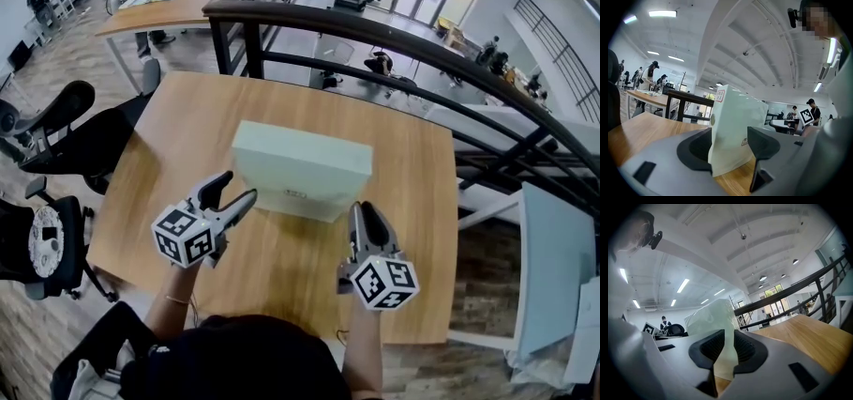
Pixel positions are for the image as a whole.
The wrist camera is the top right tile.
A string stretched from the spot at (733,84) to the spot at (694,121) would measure 687.2 cm.
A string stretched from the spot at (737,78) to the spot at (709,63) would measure 293.3 cm.
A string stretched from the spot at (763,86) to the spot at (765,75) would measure 207.0 cm.
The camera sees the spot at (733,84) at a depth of 688.3 cm.
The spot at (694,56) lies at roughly 335.3 cm from the camera.
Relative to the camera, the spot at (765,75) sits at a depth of 410.6 cm.
